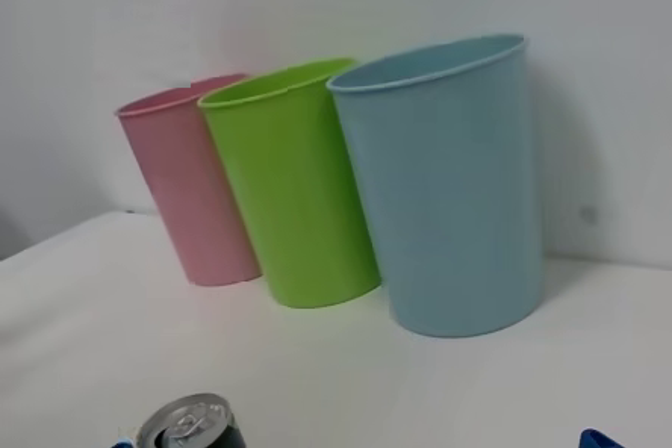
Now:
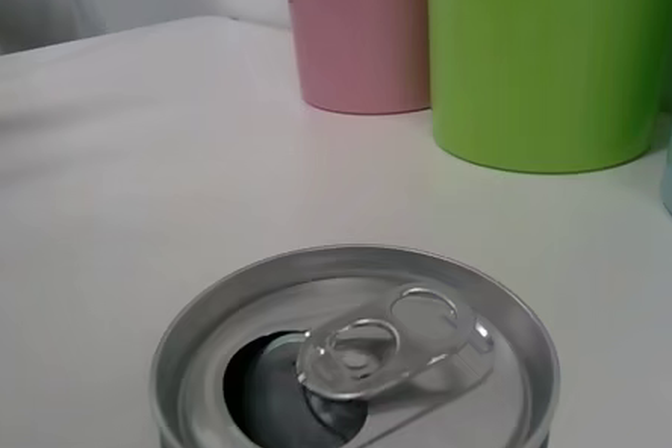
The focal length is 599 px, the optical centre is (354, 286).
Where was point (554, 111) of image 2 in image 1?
[322, 274]
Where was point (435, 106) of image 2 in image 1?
[262, 278]
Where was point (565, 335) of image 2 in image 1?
[323, 401]
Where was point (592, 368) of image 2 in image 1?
[333, 414]
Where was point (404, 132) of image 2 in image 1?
[251, 294]
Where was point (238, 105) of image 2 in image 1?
[143, 293]
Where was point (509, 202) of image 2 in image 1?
[307, 331]
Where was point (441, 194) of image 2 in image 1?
[270, 334]
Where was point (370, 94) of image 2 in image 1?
[226, 273]
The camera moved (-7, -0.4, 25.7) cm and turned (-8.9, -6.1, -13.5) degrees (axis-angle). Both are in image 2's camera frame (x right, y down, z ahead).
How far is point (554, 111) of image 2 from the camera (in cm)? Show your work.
Match in image 1: (322, 274)
Lens distortion: small
With the camera's turn undone = (322, 274) rotated by (8.9, 6.1, 13.5) degrees = (400, 181)
Disparity in x = 400 − 554 = -154 px
Pixels from centre = 400 − 354 = 46 px
Depth = (focal length × move right − pixels from centre × move ahead) / disparity = (599 × (-7) − 46 × 25.7) / (-154) = (-4193 − 1182.2) / (-154) = -5375.2 / (-154) = 34.9 cm
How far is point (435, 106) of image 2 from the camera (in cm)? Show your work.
Match in image 1: (262, 278)
Lens distortion: small
With the camera's turn undone = (262, 278) rotated by (8.9, 6.1, 13.5) degrees = (340, 171)
Disparity in x = 340 − 435 = -95 px
Pixels from centre = 340 − 354 = -14 px
Depth = (focal length × move right − pixels from centre × move ahead) / disparity = (599 × (-7) − (-14) × 25.7) / (-95) = (-4193 − (-359.8)) / (-95) = -3833.2 / (-95) = 40.3 cm
